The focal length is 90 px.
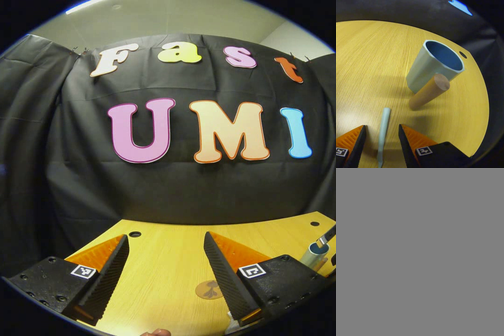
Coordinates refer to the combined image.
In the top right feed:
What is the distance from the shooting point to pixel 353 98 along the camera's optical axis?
12.8 centimetres

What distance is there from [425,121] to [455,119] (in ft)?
0.306

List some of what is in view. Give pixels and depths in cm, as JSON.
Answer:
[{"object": "toothbrush", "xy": [382, 137], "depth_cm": 11.4}, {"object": "brown cylinder", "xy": [429, 91], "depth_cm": 10.6}]

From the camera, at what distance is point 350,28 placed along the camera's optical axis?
0.249 metres

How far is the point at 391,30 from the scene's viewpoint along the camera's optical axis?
0.325 m

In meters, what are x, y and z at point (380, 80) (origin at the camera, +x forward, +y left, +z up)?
(0.173, 0.080, 0.009)

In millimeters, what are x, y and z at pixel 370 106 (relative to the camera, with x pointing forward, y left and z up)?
(136, 85, -46)

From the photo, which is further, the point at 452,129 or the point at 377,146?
the point at 452,129

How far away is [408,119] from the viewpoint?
6.10 inches

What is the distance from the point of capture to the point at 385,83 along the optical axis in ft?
0.571

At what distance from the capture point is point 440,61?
194mm

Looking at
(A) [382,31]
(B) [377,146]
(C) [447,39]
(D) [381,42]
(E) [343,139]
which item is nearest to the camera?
(E) [343,139]

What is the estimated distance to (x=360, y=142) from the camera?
70 millimetres

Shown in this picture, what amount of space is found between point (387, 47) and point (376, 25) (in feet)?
0.823

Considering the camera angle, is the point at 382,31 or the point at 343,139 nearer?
the point at 343,139

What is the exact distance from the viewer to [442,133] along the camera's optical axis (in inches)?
6.77

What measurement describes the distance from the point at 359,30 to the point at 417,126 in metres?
0.444

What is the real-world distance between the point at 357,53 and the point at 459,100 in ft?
1.048
